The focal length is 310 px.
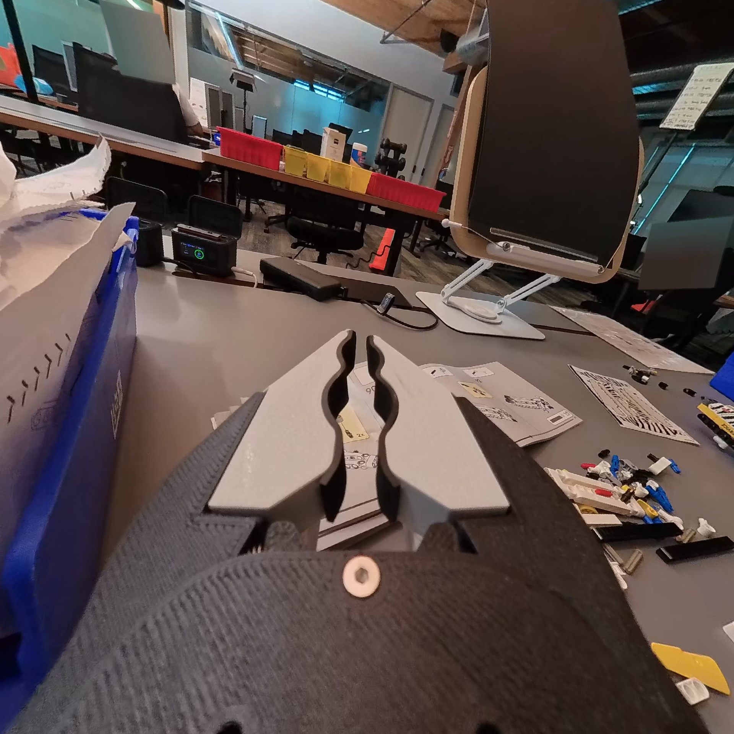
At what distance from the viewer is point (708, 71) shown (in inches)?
75.52

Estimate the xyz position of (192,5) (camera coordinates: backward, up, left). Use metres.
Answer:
(-4.896, 5.741, 2.781)

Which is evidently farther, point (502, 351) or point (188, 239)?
point (502, 351)

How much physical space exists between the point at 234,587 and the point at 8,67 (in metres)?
4.952

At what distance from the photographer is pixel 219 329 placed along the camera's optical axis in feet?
1.092

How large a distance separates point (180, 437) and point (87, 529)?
0.341ft

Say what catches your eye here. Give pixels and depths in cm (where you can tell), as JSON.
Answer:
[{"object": "white stand", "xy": [480, 317], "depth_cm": 56.8}, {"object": "grey bench", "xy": [222, 349], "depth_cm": 30.5}, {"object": "blue bin", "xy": [67, 417], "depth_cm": 9.1}, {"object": "open instruction booklet", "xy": [496, 397]}, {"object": "zebra-striped sticker sheet", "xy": [623, 401], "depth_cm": 43.7}]

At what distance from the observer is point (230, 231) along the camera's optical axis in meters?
0.463

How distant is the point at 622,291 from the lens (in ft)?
6.901

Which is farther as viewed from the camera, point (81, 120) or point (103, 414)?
point (81, 120)

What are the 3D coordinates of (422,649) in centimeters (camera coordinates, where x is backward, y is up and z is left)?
(-4.3, -3.9, -0.8)

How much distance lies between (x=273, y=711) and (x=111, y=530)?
17.3 centimetres

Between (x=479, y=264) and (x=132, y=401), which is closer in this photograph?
(x=132, y=401)

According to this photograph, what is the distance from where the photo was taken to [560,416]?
0.356 m

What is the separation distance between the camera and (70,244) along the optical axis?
0.499 feet

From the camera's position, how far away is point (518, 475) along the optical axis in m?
0.071

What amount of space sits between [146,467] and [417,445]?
0.188m

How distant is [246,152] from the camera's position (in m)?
1.385
